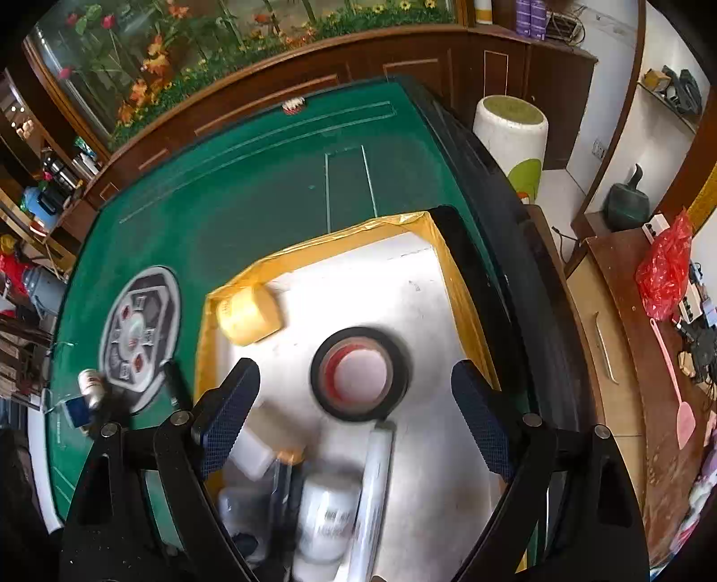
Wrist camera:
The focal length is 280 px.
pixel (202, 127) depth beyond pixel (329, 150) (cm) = 63.4
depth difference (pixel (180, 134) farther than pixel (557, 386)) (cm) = 79.4
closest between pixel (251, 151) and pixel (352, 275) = pixel (352, 275)
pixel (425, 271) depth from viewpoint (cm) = 18.5
